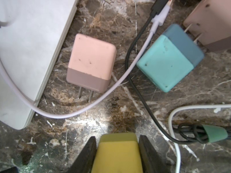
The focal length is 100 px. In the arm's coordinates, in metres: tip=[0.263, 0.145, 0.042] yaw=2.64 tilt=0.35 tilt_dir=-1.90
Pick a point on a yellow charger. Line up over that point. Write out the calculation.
Yellow charger: at (117, 156)
Going straight down, the gripper lands at: (118, 141)
Error right in the picture ≈ 0.000 m
Error up in the picture ≈ 0.000 m
Picture right, in the arm's axes = (cos(yaw), sin(yaw)) = (cos(2.64), sin(2.64)) = (-0.877, 0.481)
Picture up, in the arm's axes = (-sin(yaw), cos(yaw)) = (-0.481, -0.877)
Move = error right · picture right + error up · picture up = 0.000 · (-0.877, 0.481) + 0.000 · (-0.481, -0.877) = (0.000, 0.000) m
Goal = tip + move = (0.263, 0.145) + (0.000, 0.000) = (0.263, 0.145) m
Length of the move = √(0.000² + 0.000²) = 0.000 m
Lined up to begin with (within 0.02 m)? 0.000 < 0.02, so yes
